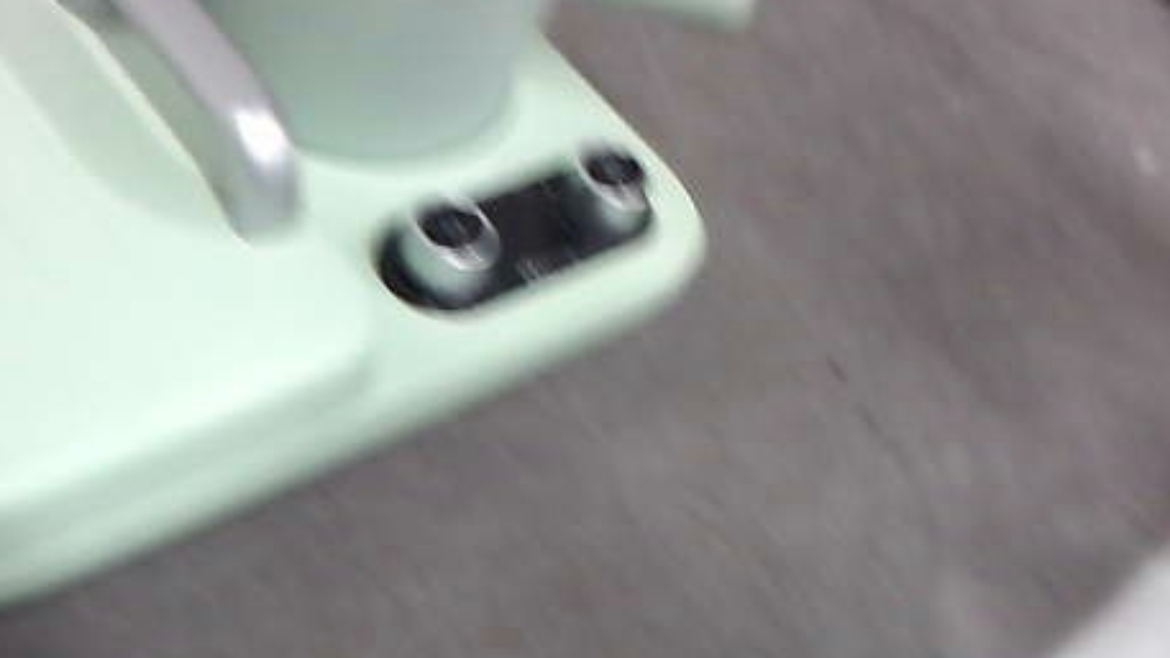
Question: Not the length, the width: how wide is the knob at (451,247)?
A: 36 mm B: 66 mm
Answer: A

Question: From the camera, how far is the knob at (451,247)?
A: 427 mm B: 282 mm
Answer: A

